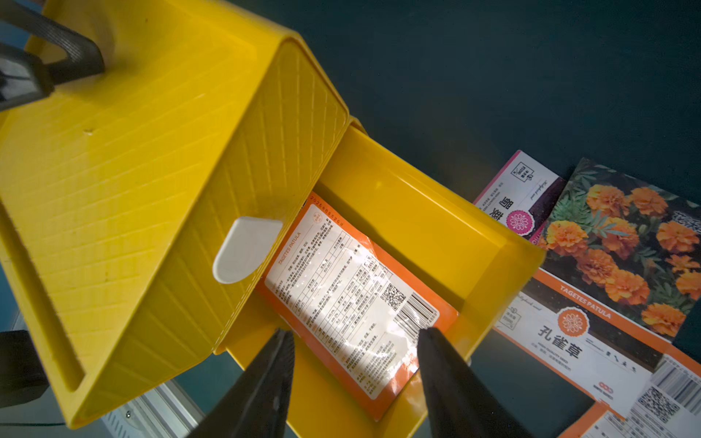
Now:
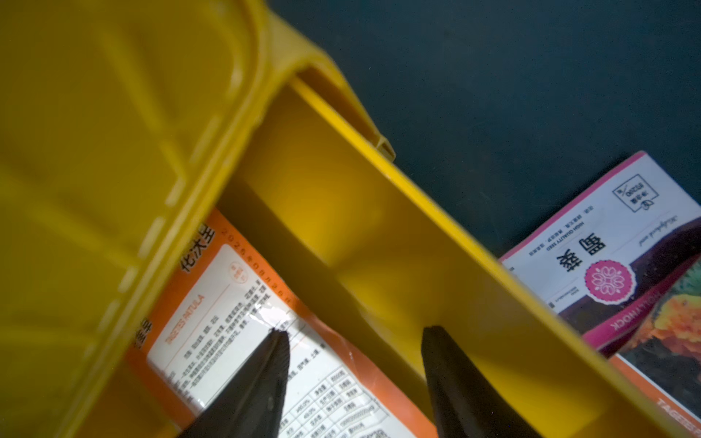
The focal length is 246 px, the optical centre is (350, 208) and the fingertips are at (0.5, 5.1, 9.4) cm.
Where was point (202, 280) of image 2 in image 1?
[299, 224]
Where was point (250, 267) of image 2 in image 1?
[323, 212]
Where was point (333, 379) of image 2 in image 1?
[364, 264]
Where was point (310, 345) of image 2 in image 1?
[352, 248]
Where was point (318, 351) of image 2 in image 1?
[357, 249]
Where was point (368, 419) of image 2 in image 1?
[383, 281]
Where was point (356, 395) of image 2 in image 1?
[376, 268]
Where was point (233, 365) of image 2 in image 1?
[310, 270]
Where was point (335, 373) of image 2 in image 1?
[365, 260]
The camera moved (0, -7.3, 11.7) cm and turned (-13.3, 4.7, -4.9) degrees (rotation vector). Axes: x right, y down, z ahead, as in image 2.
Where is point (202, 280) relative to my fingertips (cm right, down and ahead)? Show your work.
Same point in image 1: (299, 224)
Lens distortion: small
Without the rotation = (299, 224) rotated by (13.3, -4.7, 4.9) degrees = (278, 161)
Disparity in y = 161 - 280 = -119 px
Pixels from centre = 161 - 208 = -47 px
Depth = (focal length * move down - pixels from centre * move ahead) / disparity = (246 * (-7.3) - (-47) * 11.7) / (-119) = (-1795.8 - (-549.9)) / (-119) = -1245.9 / (-119) = 10.5 cm
Right of the camera ~ -6.3 cm
Down from the camera ~ 2.9 cm
Offset = (right, down, depth) - fingertips = (-6.3, 2.9, 10.5) - (0.5, 5.1, 9.4) = (-6.8, -2.2, 1.1) cm
Would closing now pinch that exact spot? no
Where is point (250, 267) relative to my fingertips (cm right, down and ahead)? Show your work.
Same point in image 1: (323, 212)
Lens distortion: small
Without the rotation = (323, 212) rotated by (13.3, -4.7, 4.9) degrees = (304, 150)
Disparity in y = 150 - 267 = -117 px
Pixels from centre = 150 - 208 = -58 px
Depth = (focal length * move down - pixels from centre * move ahead) / disparity = (246 * (-7.3) - (-58) * 11.7) / (-117) = (-1795.8 - (-678.6)) / (-117) = -1117.2 / (-117) = 9.5 cm
Right of the camera = (x - centre x) * depth / focal length = (250 - 350) * 9.5 / 246 = -3.9 cm
Down from the camera = (y - centre y) * depth / focal length = (267 - 208) * 9.5 / 246 = 2.3 cm
Offset = (right, down, depth) - fingertips = (-3.9, 2.3, 9.5) - (0.5, 5.1, 9.4) = (-4.4, -2.8, 0.1) cm
Would closing now pinch that exact spot? no
